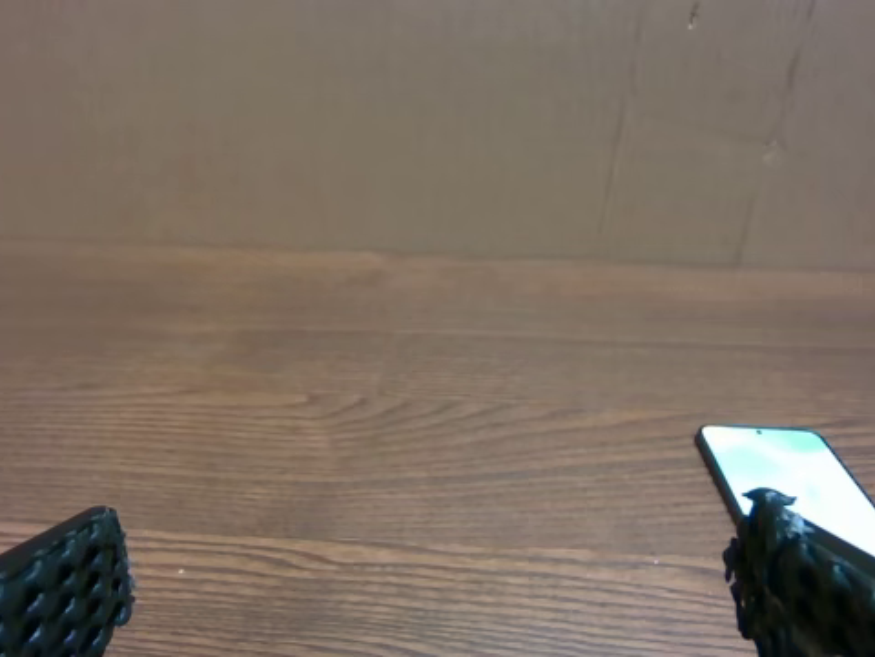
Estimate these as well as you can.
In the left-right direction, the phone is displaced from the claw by 0.218 meters right.
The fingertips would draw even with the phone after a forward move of 0.208 meters.
